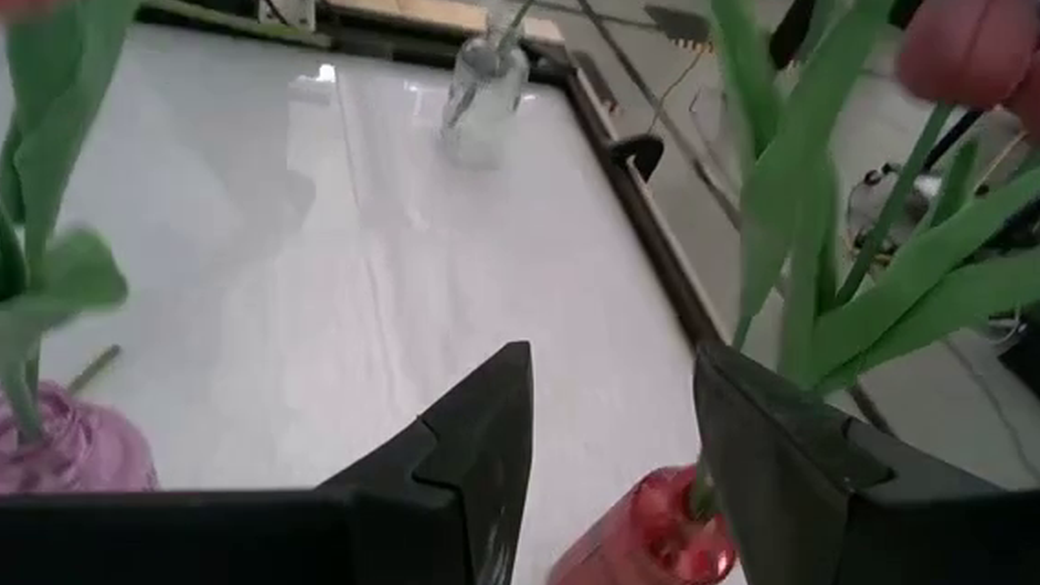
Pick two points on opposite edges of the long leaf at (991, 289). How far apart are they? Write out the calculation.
Real size ≈ 1.6 cm
Opposite edges: (982, 264), (999, 312)
Size in pixels = √((999 − 982)² + (312 − 264)²) = 51 px
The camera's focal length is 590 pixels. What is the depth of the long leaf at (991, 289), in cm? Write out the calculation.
Depth = focal length × real size ÷ size in pixels = 590 × 1.6 ÷ 51 = 18.5 cm
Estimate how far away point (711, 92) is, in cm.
309.0
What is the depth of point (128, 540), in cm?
3.4
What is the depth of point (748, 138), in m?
0.170
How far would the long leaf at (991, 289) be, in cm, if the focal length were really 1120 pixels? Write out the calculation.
Depth = focal length × real size ÷ size in pixels = 1120 × 1.6 ÷ 51 = 35.1 cm
